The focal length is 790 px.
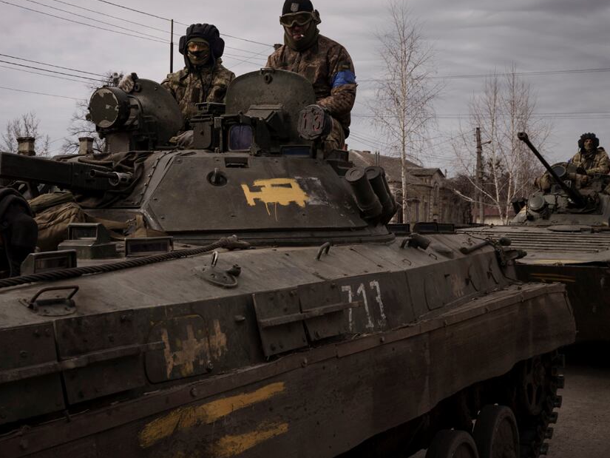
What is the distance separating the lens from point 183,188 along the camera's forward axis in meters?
5.59

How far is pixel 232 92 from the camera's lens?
6955 millimetres

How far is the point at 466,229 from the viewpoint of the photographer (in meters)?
13.3

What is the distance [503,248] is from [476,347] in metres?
2.22

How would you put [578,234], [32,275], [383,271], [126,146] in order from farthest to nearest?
[578,234]
[126,146]
[383,271]
[32,275]

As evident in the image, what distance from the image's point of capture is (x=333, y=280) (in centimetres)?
479

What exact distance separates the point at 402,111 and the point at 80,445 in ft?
70.7

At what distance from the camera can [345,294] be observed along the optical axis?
4869mm

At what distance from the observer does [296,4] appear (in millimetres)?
8004

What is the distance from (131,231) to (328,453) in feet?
6.56

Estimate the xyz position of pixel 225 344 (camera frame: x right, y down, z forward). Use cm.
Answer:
(-39, 57, 392)

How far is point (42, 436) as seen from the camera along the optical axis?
2.90 m

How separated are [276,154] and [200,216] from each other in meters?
1.11

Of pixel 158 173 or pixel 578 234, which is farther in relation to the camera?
pixel 578 234

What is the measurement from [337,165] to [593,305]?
620 centimetres

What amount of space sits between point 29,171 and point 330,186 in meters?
2.32

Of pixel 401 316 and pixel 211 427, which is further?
pixel 401 316

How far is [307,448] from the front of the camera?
4.24m

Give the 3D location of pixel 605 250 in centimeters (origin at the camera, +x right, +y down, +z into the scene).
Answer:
(436, 31, 1163)

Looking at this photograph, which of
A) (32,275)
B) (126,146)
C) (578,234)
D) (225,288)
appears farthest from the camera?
(578,234)

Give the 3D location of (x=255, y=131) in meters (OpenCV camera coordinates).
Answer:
(-0.40, -0.78, 6.29)

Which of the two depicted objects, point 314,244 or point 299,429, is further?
point 314,244

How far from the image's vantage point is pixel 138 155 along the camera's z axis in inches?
246
